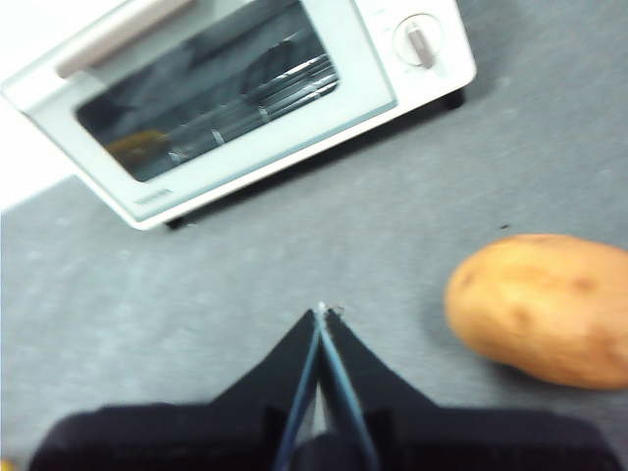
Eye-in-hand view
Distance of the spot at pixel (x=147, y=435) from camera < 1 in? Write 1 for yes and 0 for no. 0
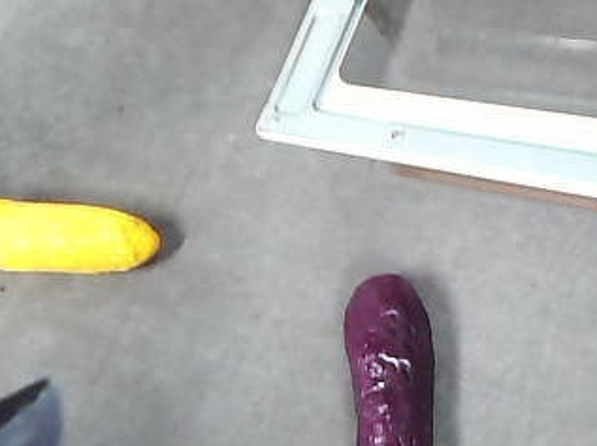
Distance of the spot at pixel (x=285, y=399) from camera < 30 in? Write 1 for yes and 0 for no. 1
